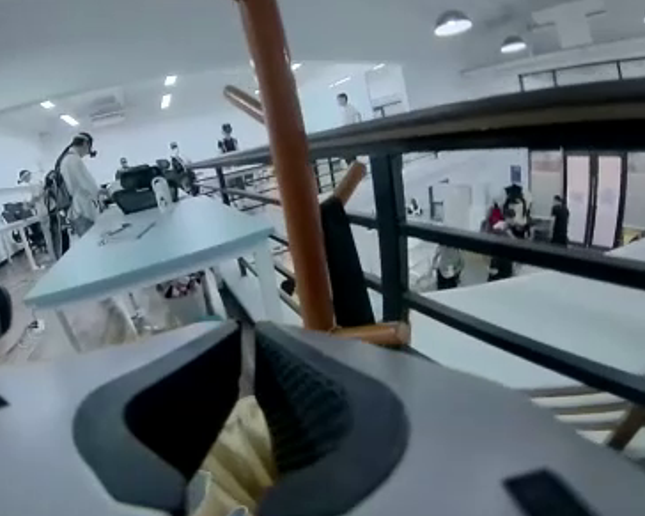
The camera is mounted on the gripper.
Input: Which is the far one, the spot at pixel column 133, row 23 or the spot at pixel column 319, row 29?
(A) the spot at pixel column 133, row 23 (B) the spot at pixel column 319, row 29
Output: B
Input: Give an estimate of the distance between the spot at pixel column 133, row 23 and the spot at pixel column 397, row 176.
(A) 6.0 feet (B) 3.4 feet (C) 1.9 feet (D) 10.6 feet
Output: D
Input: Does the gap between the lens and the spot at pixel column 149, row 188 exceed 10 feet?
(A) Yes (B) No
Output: B
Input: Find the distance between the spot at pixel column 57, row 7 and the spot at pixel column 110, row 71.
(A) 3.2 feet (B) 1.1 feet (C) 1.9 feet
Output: A
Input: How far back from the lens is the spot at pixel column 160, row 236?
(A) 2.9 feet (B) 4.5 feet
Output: A
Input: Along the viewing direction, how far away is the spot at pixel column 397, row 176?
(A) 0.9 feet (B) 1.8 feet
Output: B
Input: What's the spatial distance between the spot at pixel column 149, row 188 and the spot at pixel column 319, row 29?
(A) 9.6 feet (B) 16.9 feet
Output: A
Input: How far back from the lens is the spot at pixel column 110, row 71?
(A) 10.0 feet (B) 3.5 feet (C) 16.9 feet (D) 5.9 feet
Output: D
